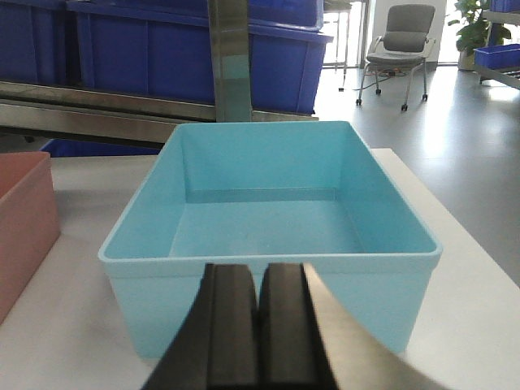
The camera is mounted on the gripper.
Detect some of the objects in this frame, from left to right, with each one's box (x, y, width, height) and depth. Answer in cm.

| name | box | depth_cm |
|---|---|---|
| dark blue plastic bin | [0, 0, 80, 84] | 73.4 |
| metal shelving rack | [0, 0, 318, 145] | 71.8 |
| brown box | [0, 152, 59, 171] | 41.9 |
| dark blue plastic bin | [67, 2, 265, 112] | 74.8 |
| light blue plastic bin | [99, 122, 342, 236] | 58.1 |

